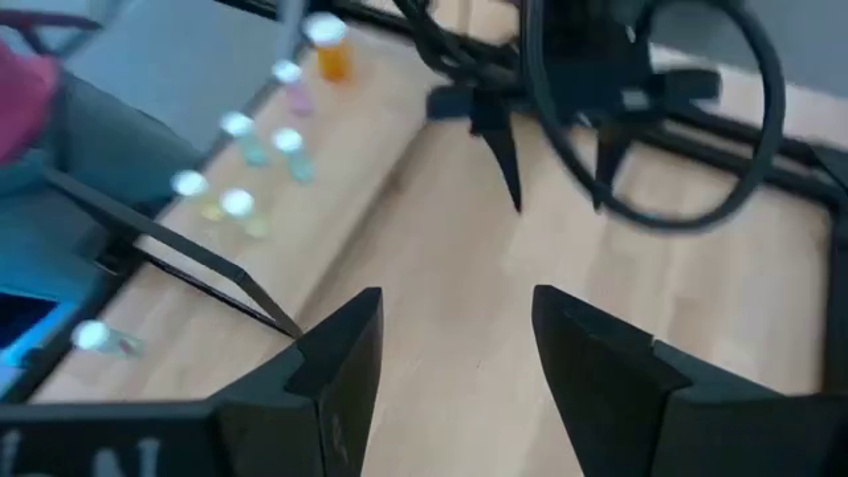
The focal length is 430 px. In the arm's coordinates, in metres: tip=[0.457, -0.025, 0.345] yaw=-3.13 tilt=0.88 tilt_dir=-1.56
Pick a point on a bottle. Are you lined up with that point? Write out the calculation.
Bottle: pixel (286, 137)
Spot straight below the gripper: (435, 437)
Gap right in the picture ≈ -0.154 m
Gap up in the picture ≈ 0.276 m
Picture right, in the arm's axes = (cos(yaw), sin(yaw)) = (cos(-3.13), sin(-3.13)) = (-1.000, -0.012)
Picture up, in the arm's axes = (-sin(yaw), cos(yaw)) = (0.012, -1.000)
Move = gap right × picture right + gap up × picture up = -0.154 × (-1.000, -0.012) + 0.276 × (0.012, -1.000) = (0.157, -0.274) m
Goal = tip + move = (0.457, -0.025) + (0.157, -0.274) = (0.614, -0.299) m
Length of the move = √(0.157² + (-0.274)²) = 0.316 m
Lined up (within 0.02 m)? 0.316 ≥ 0.02, so no
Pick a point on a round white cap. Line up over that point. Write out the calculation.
Round white cap: pixel (190, 184)
Spot straight below the gripper: (435, 437)
Gap right in the picture ≈ -0.241 m
Gap up in the picture ≈ 0.217 m
Picture right, in the arm's axes = (cos(yaw), sin(yaw)) = (cos(-3.13), sin(-3.13)) = (-1.000, -0.012)
Picture up, in the arm's axes = (-sin(yaw), cos(yaw)) = (0.012, -1.000)
Move = gap right × picture right + gap up × picture up = -0.241 × (-1.000, -0.012) + 0.217 × (0.012, -1.000) = (0.244, -0.214) m
Goal = tip + move = (0.457, -0.025) + (0.244, -0.214) = (0.701, -0.239) m
Length of the move = √(0.244² + (-0.214)²) = 0.325 m
Already lined up (within 0.02 m)? 0.325 ≥ 0.02, so no
